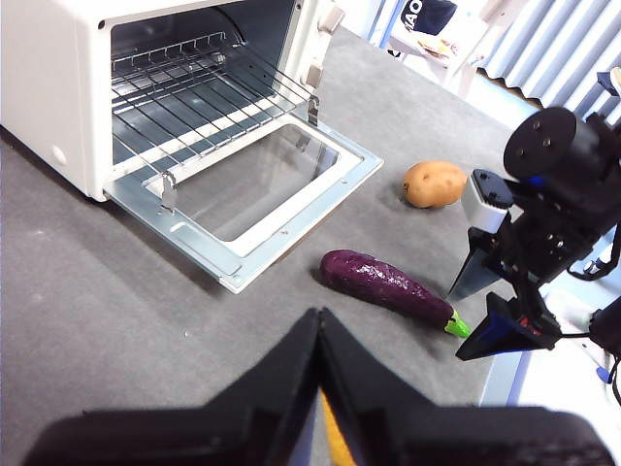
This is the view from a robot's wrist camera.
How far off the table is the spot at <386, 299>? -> about 1.7cm
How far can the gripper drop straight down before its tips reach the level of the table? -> about 24.8cm
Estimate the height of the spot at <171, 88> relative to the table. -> about 2.1cm
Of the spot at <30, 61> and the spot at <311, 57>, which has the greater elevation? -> the spot at <30, 61>
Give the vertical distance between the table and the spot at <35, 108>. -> about 8.8cm
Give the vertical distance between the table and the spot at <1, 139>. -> about 0.0cm
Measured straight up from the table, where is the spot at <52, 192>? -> about 0.0cm
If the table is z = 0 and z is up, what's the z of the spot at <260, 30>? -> about 11.2cm
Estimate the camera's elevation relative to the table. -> about 35.2cm
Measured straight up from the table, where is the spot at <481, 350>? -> about 4.2cm
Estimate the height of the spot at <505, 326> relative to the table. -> about 8.3cm
